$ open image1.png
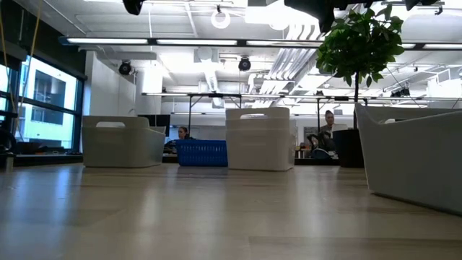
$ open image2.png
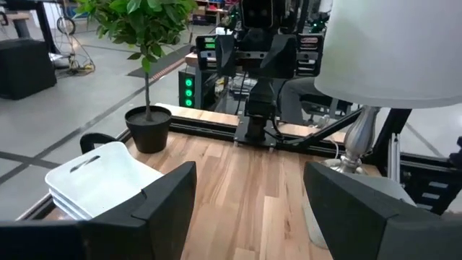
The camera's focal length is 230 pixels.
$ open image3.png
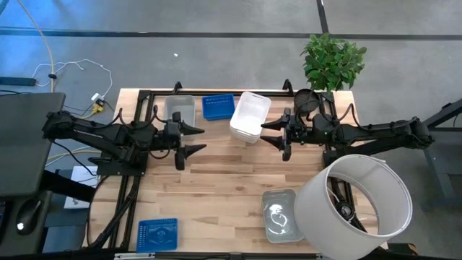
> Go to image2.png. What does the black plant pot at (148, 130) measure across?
9.9 cm
